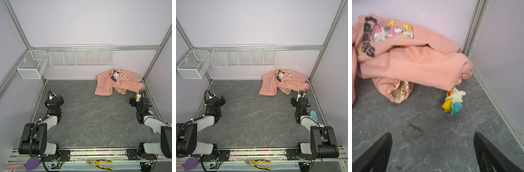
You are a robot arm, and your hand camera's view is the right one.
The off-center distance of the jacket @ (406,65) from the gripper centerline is 63 mm to the left.
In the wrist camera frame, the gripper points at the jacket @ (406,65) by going up.
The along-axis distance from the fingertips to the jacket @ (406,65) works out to 178 mm.
